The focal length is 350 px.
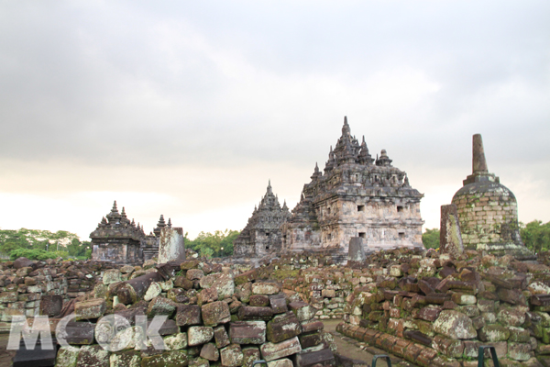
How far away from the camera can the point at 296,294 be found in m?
5.52

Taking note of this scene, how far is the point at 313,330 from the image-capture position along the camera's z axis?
4992mm

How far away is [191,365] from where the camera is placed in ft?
14.5

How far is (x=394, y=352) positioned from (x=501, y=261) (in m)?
2.78

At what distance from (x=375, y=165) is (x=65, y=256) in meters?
48.8

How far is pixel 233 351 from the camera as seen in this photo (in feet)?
14.7

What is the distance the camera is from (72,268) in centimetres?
1466

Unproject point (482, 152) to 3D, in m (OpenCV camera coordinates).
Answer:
(6.50, -0.96, 11.02)

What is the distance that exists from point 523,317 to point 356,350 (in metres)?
2.93

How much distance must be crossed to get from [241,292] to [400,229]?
24.9 m

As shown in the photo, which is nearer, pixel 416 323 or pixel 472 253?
pixel 416 323

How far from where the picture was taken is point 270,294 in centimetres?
505

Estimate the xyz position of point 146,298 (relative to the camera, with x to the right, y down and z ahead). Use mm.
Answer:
(-1792, 1601, 4898)

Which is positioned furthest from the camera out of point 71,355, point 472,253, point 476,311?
point 472,253

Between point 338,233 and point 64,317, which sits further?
point 338,233

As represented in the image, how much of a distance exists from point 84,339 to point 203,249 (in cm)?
6915

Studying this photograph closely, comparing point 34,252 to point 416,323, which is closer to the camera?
point 416,323

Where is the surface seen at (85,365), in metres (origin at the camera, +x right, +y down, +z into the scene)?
(-2.27, 2.18, 4.22)

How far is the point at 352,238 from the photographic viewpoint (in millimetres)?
15188

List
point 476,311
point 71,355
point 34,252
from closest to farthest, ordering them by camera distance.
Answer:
1. point 71,355
2. point 476,311
3. point 34,252

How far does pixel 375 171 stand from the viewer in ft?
95.7

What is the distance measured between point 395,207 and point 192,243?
56070 mm

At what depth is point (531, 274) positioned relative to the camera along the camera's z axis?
6.61 m
